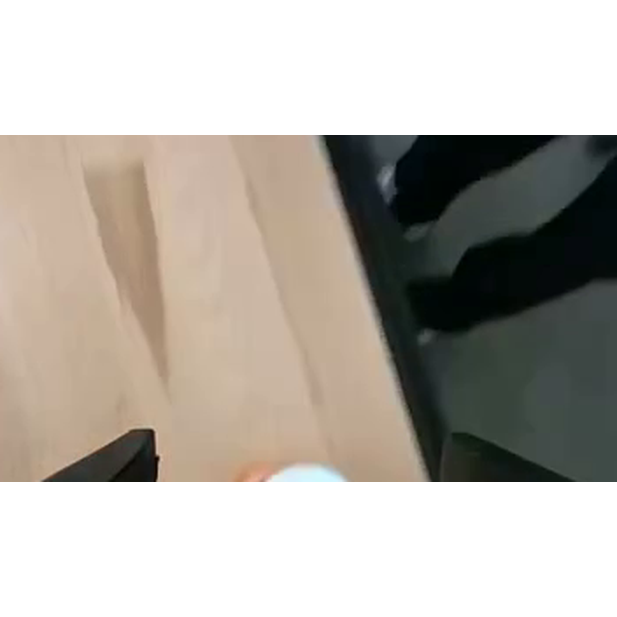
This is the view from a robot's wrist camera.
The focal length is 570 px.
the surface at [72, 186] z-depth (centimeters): 29
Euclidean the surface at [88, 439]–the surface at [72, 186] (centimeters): 13
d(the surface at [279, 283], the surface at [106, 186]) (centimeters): 11
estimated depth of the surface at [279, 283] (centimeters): 33
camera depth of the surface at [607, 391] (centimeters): 47
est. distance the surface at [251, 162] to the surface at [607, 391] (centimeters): 34
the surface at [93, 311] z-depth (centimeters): 29
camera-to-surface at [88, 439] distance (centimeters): 28
